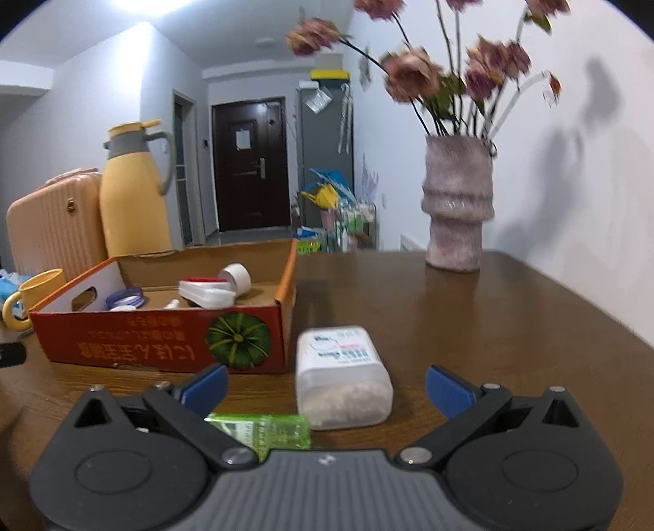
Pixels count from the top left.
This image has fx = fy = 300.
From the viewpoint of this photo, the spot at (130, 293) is 17.2 inches away.
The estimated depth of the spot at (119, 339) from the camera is 9.7 inches.
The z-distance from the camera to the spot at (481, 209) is 18.0 inches.
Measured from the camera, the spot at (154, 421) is 2.9 inches away.
